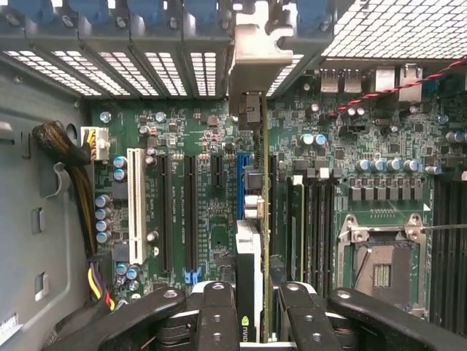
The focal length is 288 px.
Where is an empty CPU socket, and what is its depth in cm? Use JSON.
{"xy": [379, 267], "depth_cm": 23.9}
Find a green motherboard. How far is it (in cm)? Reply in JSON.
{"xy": [190, 183], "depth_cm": 22.0}
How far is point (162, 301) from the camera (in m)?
0.096
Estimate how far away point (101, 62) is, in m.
0.139
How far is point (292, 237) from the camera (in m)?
0.222
